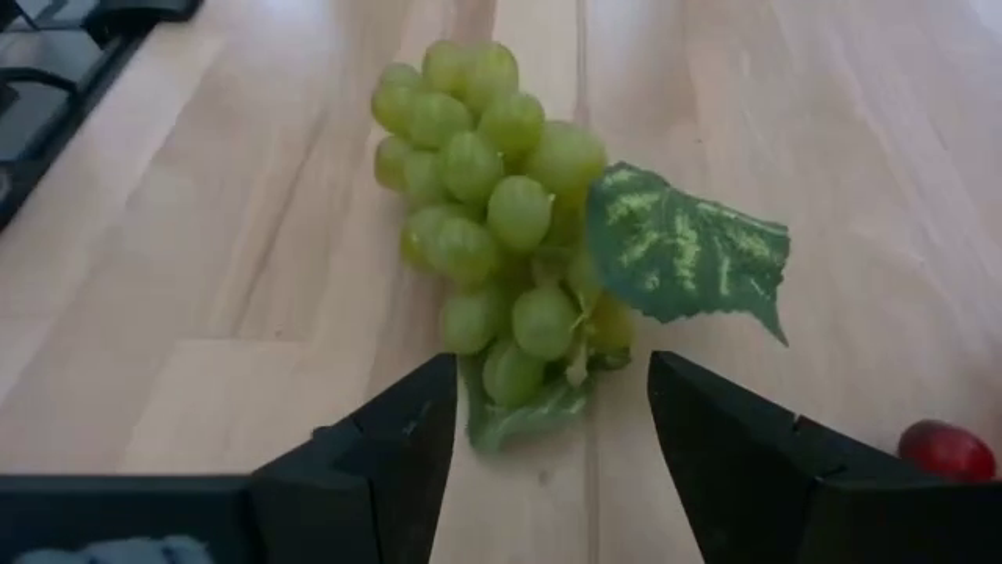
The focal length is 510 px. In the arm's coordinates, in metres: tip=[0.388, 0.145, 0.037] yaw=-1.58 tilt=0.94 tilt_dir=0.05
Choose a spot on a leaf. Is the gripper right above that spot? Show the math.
Leaf: pixel (691, 257)
Where the gripper would land: (552, 417)
Error right in the picture ≈ 0.031 m
Error up in the picture ≈ 0.020 m
Picture right, in the arm's axes = (cos(yaw), sin(yaw)) = (cos(-1.58), sin(-1.58)) = (-0.009, -1.000)
Picture up, in the arm's axes = (-sin(yaw), cos(yaw)) = (1.000, -0.009)
Move = error right × picture right + error up × picture up = 0.031 × (-0.009, -1.000) + 0.020 × (1.000, -0.009) = (0.020, -0.031) m
Goal = tip + move = (0.388, 0.145) + (0.020, -0.031) = (0.408, 0.114) m
Length of the move = √(0.020² + (-0.031)²) = 0.037 m
Lined up (within 0.02 m)? 0.037 ≥ 0.02, so no
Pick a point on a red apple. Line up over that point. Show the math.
Red apple: pixel (944, 448)
Where the gripper would land: (552, 417)
Error right in the picture ≈ 0.094 m
Error up in the picture ≈ -0.011 m
Picture right, in the arm's axes = (cos(yaw), sin(yaw)) = (cos(-1.58), sin(-1.58)) = (-0.009, -1.000)
Picture up, in the arm's axes = (-sin(yaw), cos(yaw)) = (1.000, -0.009)
Move = error right × picture right + error up × picture up = 0.094 × (-0.009, -1.000) + (-0.011) × (1.000, -0.009) = (-0.012, -0.094) m
Goal = tip + move = (0.388, 0.145) + (-0.012, -0.094) = (0.376, 0.051) m
Length of the move = √((-0.012)² + (-0.094)²) = 0.095 m
Already lined up (within 0.02 m)? 0.095 ≥ 0.02, so no
